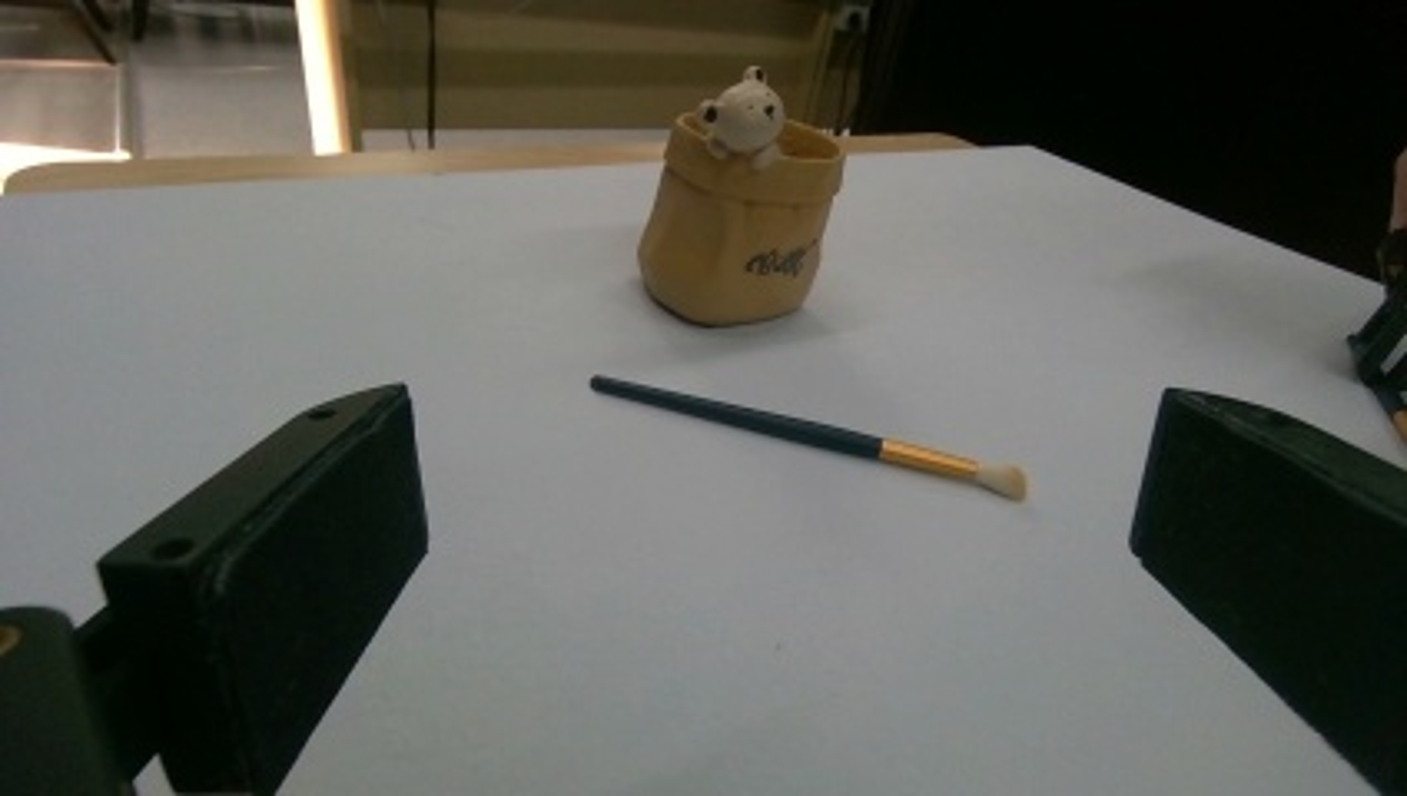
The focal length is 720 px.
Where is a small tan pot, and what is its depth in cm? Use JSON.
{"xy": [731, 240], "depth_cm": 29.8}
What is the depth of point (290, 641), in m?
0.065
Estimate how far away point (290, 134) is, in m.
2.217
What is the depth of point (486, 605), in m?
0.186
